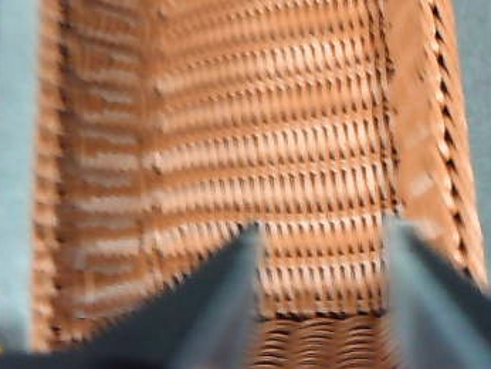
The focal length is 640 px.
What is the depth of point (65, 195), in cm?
28.3
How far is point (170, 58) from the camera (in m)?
0.346
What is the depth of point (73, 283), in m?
0.275
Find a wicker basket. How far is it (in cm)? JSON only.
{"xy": [251, 56], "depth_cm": 33.5}
